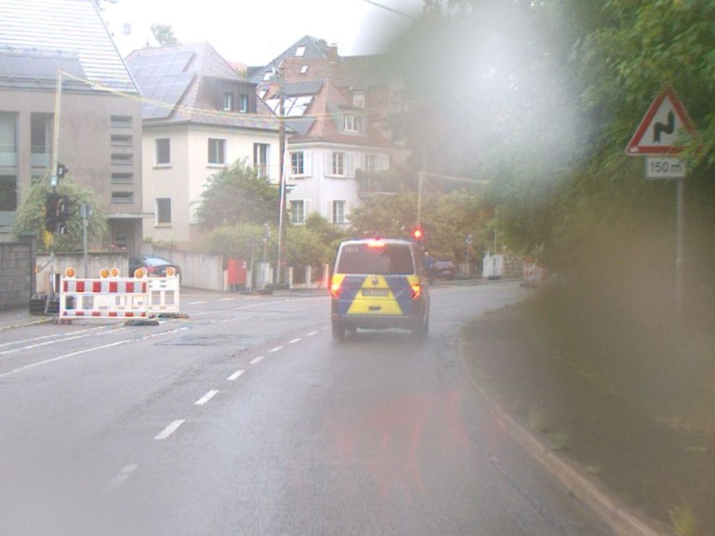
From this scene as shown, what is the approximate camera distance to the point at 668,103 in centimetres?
1432

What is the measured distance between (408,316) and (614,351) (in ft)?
32.2

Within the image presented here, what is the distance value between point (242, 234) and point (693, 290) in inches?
1619

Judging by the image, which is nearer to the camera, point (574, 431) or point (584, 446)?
point (584, 446)

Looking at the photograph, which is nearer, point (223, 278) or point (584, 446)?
point (584, 446)

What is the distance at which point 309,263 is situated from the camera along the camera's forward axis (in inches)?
2541

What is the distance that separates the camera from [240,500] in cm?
896

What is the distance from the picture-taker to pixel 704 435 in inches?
453

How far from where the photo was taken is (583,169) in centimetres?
1747

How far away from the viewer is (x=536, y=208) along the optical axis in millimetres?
17783

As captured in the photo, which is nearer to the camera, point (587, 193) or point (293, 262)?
point (587, 193)

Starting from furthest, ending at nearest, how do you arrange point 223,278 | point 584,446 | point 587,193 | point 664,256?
point 223,278 > point 587,193 > point 664,256 > point 584,446

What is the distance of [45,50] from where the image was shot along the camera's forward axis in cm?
6149

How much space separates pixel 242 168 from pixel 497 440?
63.0 metres

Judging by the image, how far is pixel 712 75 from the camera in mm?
12155

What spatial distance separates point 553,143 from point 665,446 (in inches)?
245

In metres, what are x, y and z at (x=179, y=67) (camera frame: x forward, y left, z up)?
(74.79, 9.80, 10.53)

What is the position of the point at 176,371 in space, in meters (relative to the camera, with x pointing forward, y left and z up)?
(19.29, 2.58, -1.40)

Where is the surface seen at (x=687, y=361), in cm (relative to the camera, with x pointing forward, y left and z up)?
(1384, -332, -90)

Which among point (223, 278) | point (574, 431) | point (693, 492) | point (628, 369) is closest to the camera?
point (693, 492)

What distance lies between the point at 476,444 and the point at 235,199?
5579 cm

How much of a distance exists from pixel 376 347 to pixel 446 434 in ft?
38.7

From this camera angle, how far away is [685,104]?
46.8 ft
